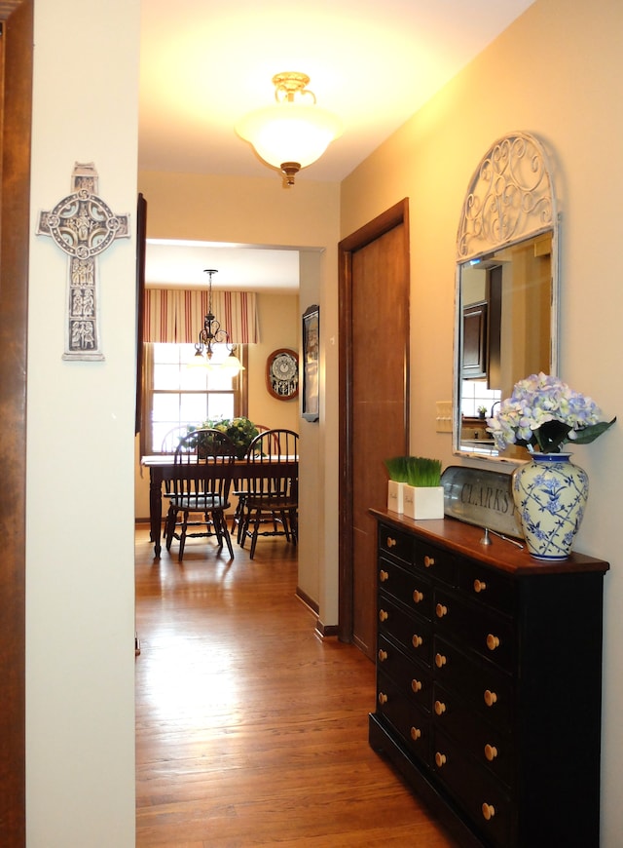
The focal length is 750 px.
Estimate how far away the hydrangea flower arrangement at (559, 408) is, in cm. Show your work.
Edges: (488, 421), (615, 421)
Real span ≈ 32.4 cm
Apparent span = 615 − 488 = 127 px
Depth = focal length × real span / apparent span = 750 × 32.4 / 127 = 191.3 cm
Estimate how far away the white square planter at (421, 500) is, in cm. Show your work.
Edges: (403, 502), (444, 502)
Real span ≈ 14.5 cm
Apparent span = 444 − 403 = 41 px
Depth = focal length × real span / apparent span = 750 × 14.5 / 41 = 265.2 cm
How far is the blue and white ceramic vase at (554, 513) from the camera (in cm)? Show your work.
Edges: (549, 453), (549, 561)
Real span ≈ 27.3 cm
Apparent span = 561 − 453 = 108 px
Depth = focal length × real span / apparent span = 750 × 27.3 / 108 = 189.6 cm
